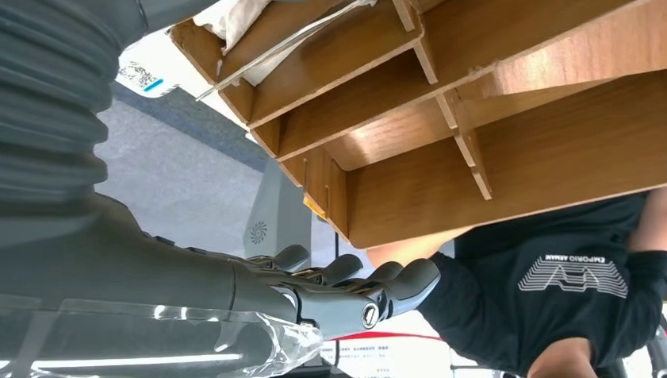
* **depth to point column 498, row 230 (inches):** 30.2
* **point column 618, row 63 depth (inches):** 5.8
* **greater camera distance (point column 554, row 313, point column 240, row 29):** point column 554, row 313
* **measured depth of point column 457, row 225 (inches):** 7.8
* **distance camera to point column 640, row 89 (inches):** 6.7
* **camera-to-point column 599, row 284 distance (inches):** 28.7
* **point column 618, row 63 distance from point column 457, row 225 (inches):** 4.0
